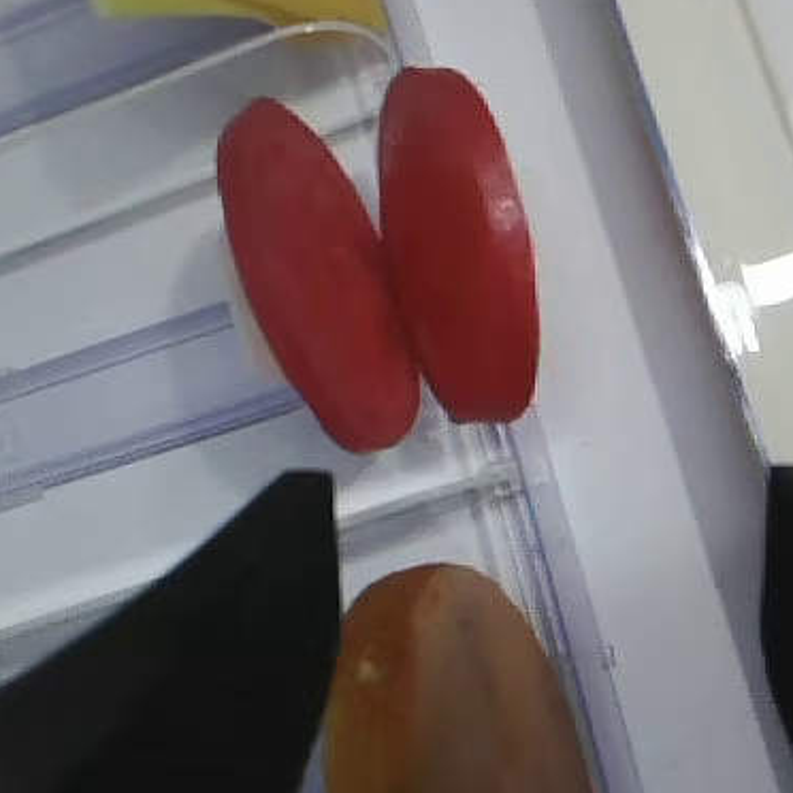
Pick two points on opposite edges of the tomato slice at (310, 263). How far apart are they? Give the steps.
Physical size ≈ 8.3 cm
Opposite edges: (260, 98), (368, 451)
Size in pixels = √((368 - 260)² + (451 - 98)²) = 369 px
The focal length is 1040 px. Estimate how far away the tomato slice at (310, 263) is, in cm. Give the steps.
Depth = focal length × physical size / size in pixels = 1040 × 8.3 / 369 = 23.4 cm
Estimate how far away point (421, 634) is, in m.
0.194
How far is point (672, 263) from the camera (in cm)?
27.4
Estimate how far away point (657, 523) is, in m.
0.266
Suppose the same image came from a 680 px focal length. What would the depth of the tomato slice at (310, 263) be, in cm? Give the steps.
Depth = focal length × physical size / size in pixels = 680 × 8.3 / 369 = 15.3 cm
